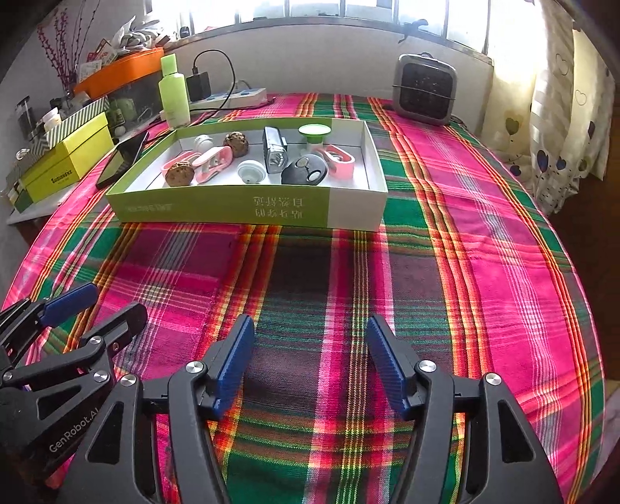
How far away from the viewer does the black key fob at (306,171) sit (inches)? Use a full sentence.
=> Seen from the camera, the black key fob at (306,171) lies at a depth of 7.3 inches.
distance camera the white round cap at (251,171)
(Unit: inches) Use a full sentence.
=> The camera's distance to the white round cap at (251,171) comes out to 7.5 inches.
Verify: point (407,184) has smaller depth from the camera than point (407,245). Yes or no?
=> No.
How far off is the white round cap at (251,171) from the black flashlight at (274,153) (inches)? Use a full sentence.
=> Between the black flashlight at (274,153) and the white round cap at (251,171), the distance is 1.1 inches.
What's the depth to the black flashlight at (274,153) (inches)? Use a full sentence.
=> Looking through the camera, the black flashlight at (274,153) is about 7.8 inches away.
